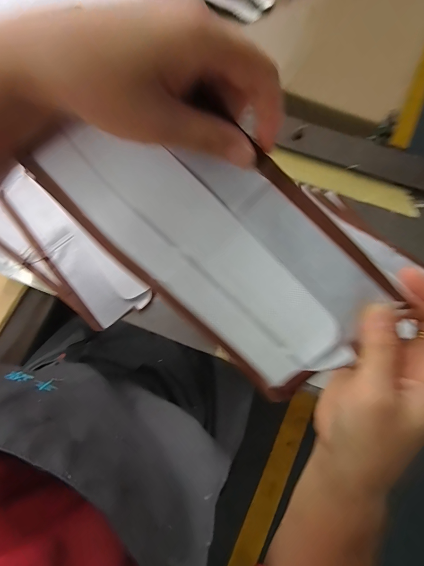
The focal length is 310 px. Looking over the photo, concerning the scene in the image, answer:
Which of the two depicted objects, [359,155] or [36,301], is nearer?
[359,155]

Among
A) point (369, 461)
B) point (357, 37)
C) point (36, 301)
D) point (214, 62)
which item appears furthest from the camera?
point (357, 37)

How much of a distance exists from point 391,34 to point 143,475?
885mm

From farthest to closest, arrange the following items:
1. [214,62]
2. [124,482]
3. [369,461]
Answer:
1. [124,482]
2. [369,461]
3. [214,62]

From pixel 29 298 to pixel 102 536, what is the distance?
0.423m

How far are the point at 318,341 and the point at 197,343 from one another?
0.168m

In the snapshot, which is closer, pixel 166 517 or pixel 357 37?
pixel 166 517

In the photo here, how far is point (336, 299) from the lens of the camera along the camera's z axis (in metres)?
0.182

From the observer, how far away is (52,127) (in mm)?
180

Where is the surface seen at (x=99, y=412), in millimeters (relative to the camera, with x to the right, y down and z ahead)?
(-91, 105, 245)

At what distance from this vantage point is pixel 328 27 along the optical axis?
0.648 metres

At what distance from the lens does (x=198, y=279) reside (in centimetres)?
19.4

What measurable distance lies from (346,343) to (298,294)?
4.1 cm

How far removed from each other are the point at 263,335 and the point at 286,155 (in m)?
0.279

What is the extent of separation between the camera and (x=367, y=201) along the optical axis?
1.266 ft

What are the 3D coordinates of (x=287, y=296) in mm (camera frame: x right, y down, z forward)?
(47, 8, 189)

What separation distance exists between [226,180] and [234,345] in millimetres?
106

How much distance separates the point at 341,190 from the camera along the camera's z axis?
1.276 ft

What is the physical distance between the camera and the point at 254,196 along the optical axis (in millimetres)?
173

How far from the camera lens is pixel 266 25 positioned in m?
0.643

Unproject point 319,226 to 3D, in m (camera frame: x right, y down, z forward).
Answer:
(0.061, -0.032, 0.174)

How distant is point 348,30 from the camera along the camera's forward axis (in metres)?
0.647

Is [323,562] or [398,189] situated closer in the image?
[323,562]
